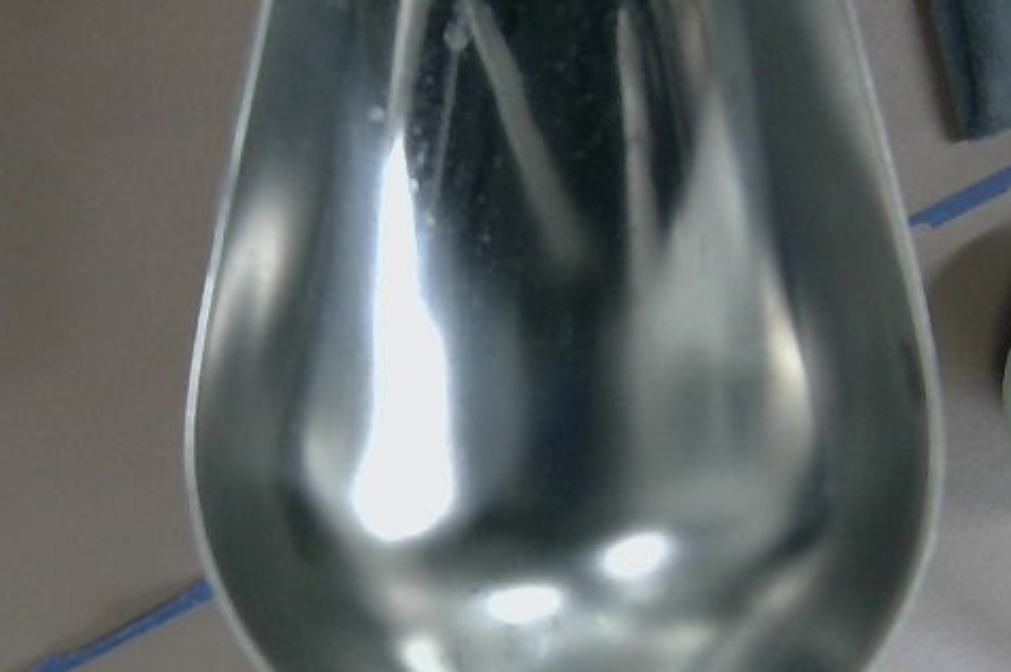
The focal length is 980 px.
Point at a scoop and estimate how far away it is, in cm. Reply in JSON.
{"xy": [562, 422], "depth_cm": 10.5}
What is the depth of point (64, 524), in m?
0.35
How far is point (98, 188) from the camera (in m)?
0.32
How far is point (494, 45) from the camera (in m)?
0.11
